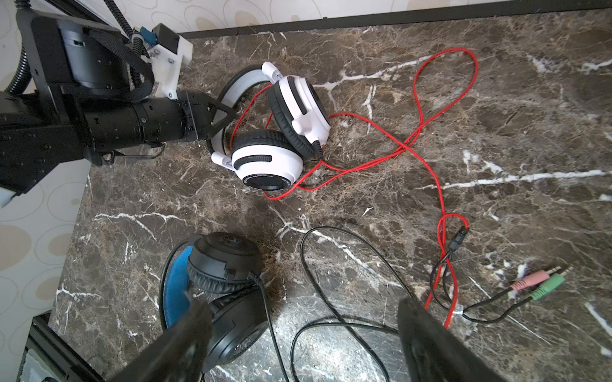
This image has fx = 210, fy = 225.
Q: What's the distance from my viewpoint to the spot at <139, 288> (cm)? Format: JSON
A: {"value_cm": 43.6}
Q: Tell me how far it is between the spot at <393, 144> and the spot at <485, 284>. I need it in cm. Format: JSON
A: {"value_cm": 18.8}
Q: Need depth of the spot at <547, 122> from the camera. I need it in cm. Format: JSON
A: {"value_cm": 24.2}
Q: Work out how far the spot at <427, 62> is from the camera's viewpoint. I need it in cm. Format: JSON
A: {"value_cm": 29.3}
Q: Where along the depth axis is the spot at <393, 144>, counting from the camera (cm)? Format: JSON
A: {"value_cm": 29.8}
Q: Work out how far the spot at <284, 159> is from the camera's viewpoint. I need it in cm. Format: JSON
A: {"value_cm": 26.8}
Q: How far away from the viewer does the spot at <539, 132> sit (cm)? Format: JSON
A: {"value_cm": 24.3}
